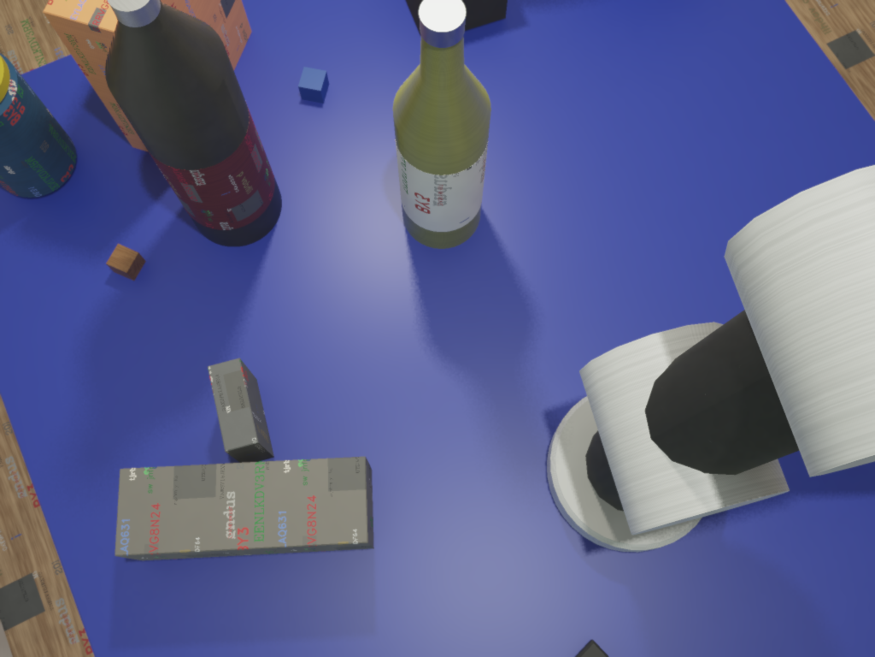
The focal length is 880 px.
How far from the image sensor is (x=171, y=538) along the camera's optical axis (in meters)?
0.691

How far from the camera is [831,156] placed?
0.870 metres

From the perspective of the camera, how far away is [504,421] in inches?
31.09

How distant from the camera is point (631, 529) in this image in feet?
1.901

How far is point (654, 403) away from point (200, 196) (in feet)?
1.366

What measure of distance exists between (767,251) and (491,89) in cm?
54.6

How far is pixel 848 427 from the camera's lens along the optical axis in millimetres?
371

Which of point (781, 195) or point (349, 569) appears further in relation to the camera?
point (781, 195)

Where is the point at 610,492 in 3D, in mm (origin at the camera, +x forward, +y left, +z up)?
(694, -137, -130)

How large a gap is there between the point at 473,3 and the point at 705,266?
1.137 ft

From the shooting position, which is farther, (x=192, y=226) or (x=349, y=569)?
(x=192, y=226)

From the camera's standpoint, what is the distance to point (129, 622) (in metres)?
0.738

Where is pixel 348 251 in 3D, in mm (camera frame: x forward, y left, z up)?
(840, 86, 73)

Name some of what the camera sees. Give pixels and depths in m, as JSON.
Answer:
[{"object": "bottle", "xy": [192, 120], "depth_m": 0.632}, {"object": "block", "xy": [314, 85], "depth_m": 0.870}]

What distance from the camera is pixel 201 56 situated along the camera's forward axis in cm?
61.1

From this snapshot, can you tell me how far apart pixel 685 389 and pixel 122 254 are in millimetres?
544

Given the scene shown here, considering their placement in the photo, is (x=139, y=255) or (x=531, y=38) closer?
(x=139, y=255)

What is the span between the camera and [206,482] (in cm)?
70.4
